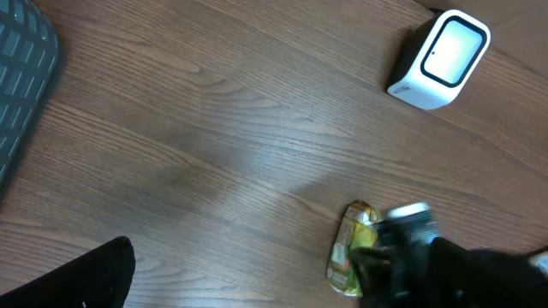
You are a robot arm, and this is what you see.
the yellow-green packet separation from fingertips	0.361 meters.
